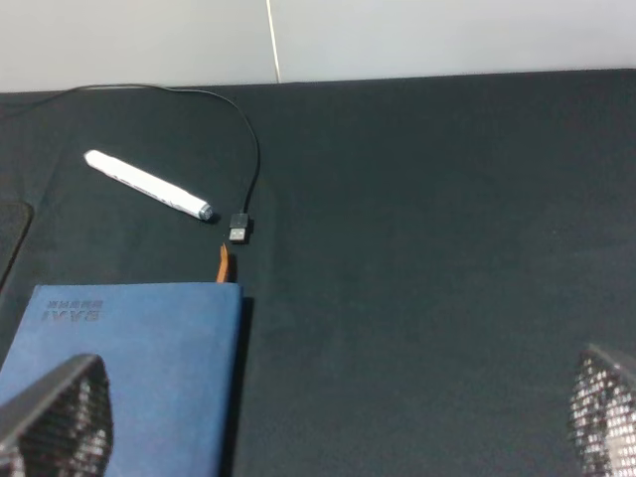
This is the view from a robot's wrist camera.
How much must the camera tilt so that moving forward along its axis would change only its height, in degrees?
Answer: 42
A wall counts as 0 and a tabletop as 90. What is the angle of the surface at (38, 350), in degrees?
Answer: 89
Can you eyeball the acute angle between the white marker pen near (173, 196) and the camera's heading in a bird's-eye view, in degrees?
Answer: 50
